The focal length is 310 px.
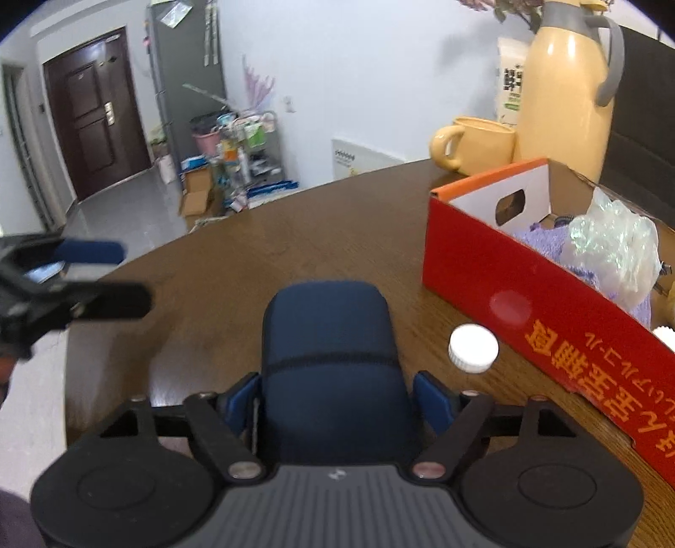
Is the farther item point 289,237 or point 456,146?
point 456,146

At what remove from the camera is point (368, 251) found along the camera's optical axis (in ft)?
0.858

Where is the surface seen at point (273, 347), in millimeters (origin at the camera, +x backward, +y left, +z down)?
(-139, 29, 20)

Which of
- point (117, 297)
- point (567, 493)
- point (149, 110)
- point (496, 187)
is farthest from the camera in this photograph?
point (149, 110)

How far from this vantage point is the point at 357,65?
32.68 inches

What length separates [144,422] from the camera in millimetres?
68

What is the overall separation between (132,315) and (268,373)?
0.072 metres

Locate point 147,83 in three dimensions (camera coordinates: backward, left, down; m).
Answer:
(-2.463, 2.231, -2.579)

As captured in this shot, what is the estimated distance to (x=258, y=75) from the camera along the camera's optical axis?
4.706 ft

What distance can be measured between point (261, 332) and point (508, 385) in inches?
6.22

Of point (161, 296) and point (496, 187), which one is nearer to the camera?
point (496, 187)

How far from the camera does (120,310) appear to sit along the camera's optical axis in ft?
0.390

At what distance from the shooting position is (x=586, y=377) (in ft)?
0.429

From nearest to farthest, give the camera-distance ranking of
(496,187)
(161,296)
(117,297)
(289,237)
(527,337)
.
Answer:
(117,297), (527,337), (496,187), (161,296), (289,237)

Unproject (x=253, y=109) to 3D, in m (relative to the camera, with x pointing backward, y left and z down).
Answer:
(-1.670, 0.544, -1.239)

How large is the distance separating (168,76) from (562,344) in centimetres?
287.0

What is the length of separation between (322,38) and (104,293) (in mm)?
1270

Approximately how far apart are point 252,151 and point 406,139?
994 mm

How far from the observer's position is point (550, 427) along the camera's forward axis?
71 mm

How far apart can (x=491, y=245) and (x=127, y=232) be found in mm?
2700

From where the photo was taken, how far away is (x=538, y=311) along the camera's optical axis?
0.145 metres

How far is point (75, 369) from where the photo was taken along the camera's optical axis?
0.181 metres

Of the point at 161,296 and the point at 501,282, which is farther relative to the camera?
the point at 161,296
